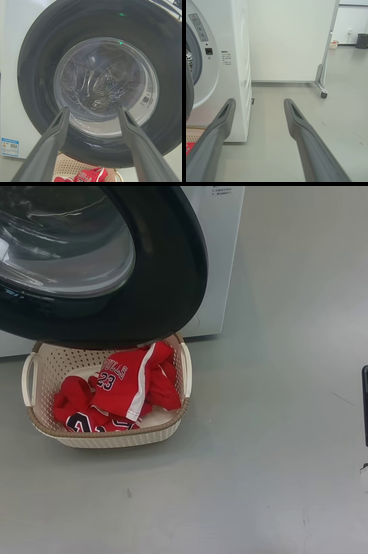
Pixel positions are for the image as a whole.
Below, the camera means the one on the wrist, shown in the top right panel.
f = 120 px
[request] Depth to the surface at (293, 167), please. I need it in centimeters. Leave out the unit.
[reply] 53.4
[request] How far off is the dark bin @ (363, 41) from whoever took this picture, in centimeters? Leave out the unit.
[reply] 282.1
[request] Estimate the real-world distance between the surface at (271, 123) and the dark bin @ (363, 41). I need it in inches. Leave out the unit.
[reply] 117.7
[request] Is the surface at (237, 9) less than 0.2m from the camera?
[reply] No
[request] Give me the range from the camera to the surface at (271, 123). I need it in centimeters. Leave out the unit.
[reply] 74.7
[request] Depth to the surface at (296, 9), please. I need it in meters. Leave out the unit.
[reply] 0.845
